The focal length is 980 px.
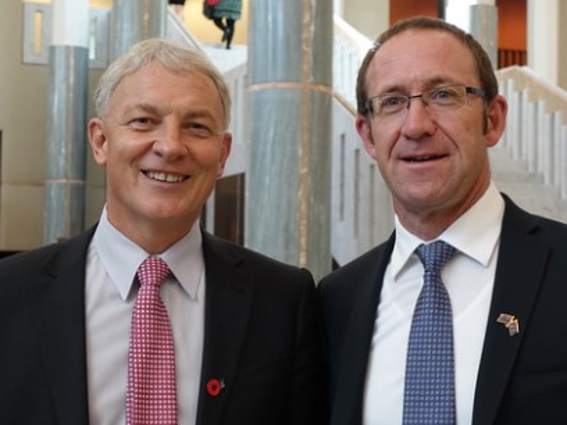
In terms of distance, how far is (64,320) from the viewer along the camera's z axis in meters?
2.07

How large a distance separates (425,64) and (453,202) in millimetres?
307

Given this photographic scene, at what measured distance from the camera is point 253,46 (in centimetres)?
531

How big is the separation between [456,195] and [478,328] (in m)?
0.29

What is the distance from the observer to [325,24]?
5.33 metres

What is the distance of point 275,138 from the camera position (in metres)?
5.21

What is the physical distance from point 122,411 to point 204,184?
511 millimetres

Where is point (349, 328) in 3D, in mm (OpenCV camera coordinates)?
(149, 263, 2215)

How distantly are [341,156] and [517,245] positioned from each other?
6164 millimetres

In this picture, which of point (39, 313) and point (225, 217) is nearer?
point (39, 313)

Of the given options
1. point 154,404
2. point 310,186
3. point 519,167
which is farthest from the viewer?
point 519,167

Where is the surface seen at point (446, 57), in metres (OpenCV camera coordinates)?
(0.36, -0.34, 2.15)

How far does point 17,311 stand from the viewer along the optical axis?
2114 millimetres

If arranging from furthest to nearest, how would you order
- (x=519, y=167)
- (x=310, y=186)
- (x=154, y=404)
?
(x=519, y=167) → (x=310, y=186) → (x=154, y=404)

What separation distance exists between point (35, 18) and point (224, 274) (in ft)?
48.0

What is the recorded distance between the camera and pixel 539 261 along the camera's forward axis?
2067mm

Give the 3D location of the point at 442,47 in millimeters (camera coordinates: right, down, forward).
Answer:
(350, -363, 2155)

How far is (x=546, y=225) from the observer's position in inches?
85.2

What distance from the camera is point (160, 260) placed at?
2.12m

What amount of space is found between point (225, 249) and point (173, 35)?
1133 cm

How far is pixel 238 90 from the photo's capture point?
10900mm

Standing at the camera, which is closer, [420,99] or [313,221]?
[420,99]

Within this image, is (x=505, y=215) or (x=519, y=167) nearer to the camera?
(x=505, y=215)
